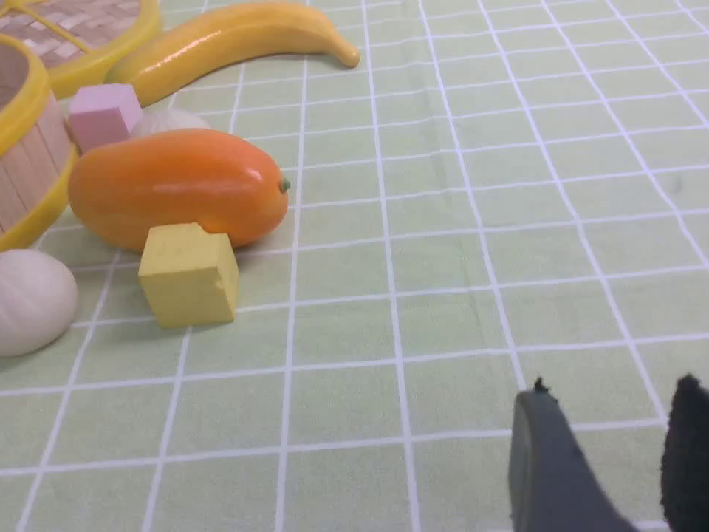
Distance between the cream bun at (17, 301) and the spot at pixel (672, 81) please The cream bun at (17, 301) and the spot at pixel (672, 81) are 0.394 metres apart.
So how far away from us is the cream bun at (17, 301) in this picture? The depth of the cream bun at (17, 301) is 0.289 metres.
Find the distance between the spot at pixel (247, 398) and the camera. Relative to the camera, the spot at pixel (247, 398) sits at a depth of 0.275 metres.
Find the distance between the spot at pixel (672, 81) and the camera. The z-distance from the camera to the spot at pixel (672, 81) is 0.426 metres.
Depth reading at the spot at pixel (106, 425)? In camera coordinates, the spot at pixel (106, 425) has a depth of 0.272 metres.
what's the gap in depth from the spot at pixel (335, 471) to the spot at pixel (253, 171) Subtracting the depth of the spot at pixel (335, 471) from that of the spot at pixel (253, 171) gives 0.070 metres.
